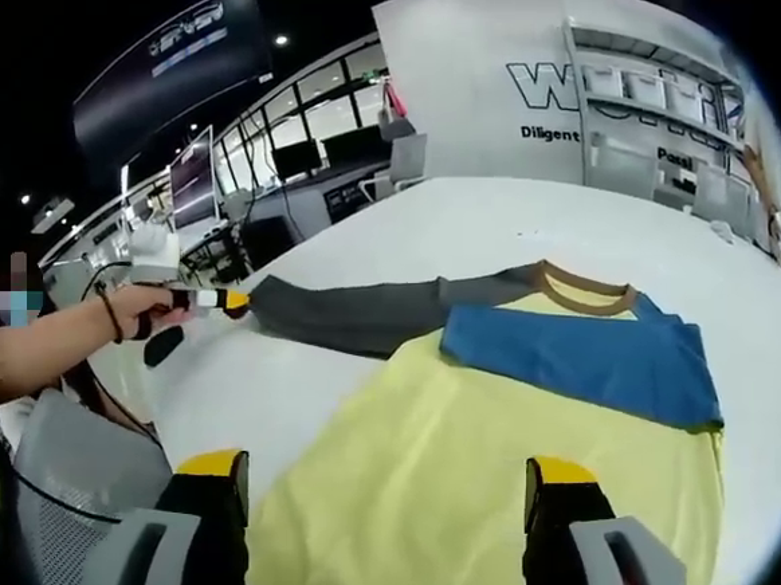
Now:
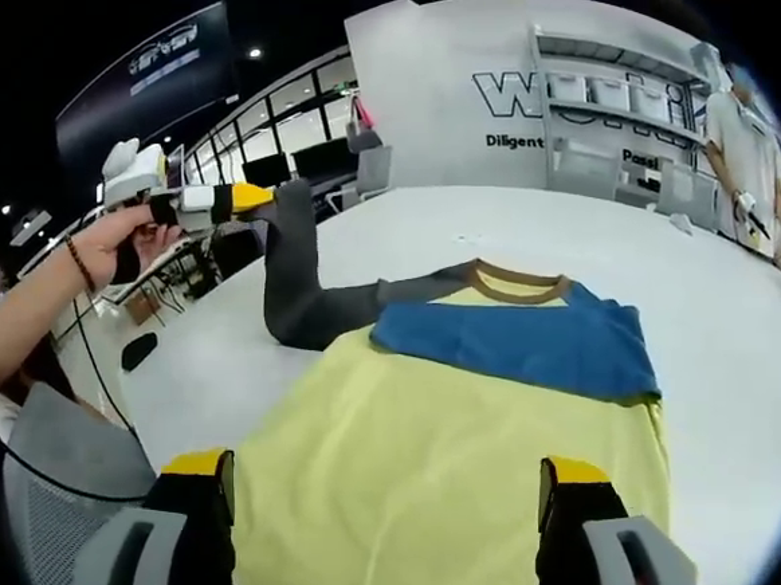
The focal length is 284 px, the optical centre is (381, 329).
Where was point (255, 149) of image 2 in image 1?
[284, 136]
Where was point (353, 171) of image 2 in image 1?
[386, 158]
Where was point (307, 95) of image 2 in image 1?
[336, 83]
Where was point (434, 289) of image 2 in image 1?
[500, 291]
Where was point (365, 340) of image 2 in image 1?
[434, 349]
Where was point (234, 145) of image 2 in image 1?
[262, 132]
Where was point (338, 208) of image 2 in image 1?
[372, 196]
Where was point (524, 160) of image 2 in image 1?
[558, 153]
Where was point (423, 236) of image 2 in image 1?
[476, 230]
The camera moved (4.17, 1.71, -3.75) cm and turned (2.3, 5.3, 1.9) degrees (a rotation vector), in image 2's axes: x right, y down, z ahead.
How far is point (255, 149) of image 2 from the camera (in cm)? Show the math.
Match in image 1: (284, 136)
Lens distortion: too large to triangulate
Depth: about 377.5 cm
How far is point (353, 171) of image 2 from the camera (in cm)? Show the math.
Match in image 1: (386, 158)
Lens distortion: too large to triangulate
Depth: about 246.0 cm
